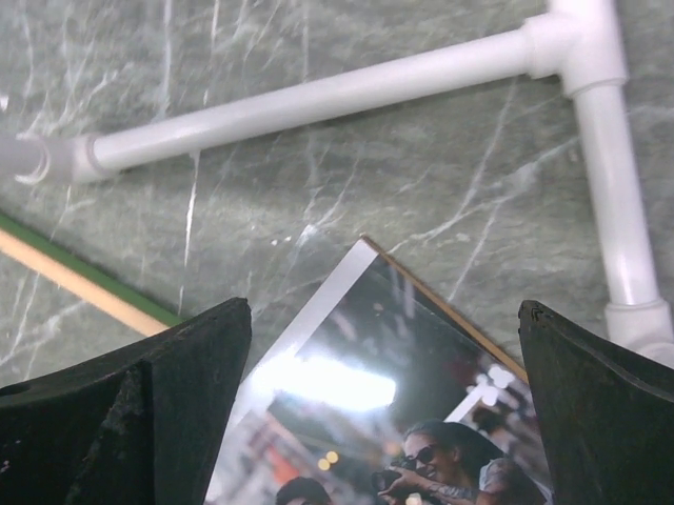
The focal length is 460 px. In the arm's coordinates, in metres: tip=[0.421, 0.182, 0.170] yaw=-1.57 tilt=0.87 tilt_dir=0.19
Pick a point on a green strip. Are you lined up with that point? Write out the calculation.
Green strip: pixel (33, 239)
Spot straight below the gripper: (444, 274)
Error right in the picture ≈ -0.314 m
Error up in the picture ≈ 0.023 m
Picture right, in the arm's axes = (cos(yaw), sin(yaw)) = (cos(-1.57), sin(-1.57)) = (0.001, -1.000)
Picture up, in the arm's axes = (-sin(yaw), cos(yaw)) = (1.000, 0.001)
Move = error right × picture right + error up × picture up = -0.314 × (0.001, -1.000) + 0.023 × (1.000, 0.001) = (0.023, 0.314) m
Target = tip + move = (0.421, 0.182) + (0.023, 0.314) = (0.444, 0.496) m
Length of the move = √(0.023² + 0.314²) = 0.315 m
Lined up (within 0.02 m)? 0.315 ≥ 0.02, so no
